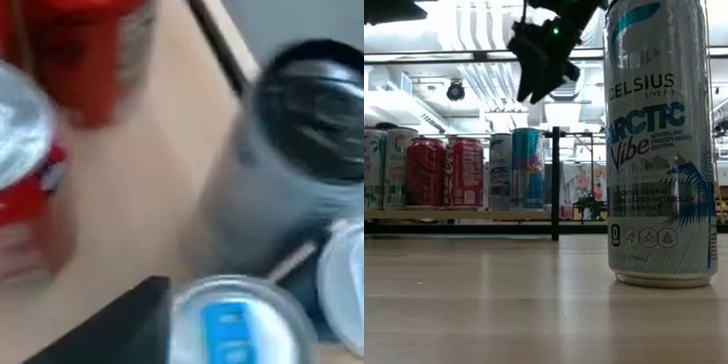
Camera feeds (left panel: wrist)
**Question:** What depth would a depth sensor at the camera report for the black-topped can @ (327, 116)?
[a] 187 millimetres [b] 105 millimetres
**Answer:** a

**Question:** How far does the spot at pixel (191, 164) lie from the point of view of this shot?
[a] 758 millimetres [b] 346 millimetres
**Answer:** b

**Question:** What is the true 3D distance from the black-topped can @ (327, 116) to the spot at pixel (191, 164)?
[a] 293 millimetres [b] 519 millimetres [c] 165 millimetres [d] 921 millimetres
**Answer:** c

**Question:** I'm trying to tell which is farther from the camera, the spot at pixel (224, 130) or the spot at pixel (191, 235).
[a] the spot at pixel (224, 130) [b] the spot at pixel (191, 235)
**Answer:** a

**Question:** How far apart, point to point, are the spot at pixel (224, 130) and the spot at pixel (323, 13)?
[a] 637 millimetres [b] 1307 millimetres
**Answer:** b

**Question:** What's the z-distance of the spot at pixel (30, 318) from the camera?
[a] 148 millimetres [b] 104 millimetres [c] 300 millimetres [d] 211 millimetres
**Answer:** c

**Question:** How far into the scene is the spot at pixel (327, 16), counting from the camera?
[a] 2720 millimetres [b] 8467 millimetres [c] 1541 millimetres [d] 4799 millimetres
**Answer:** c

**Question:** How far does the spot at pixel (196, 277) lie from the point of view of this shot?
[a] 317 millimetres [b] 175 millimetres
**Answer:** a

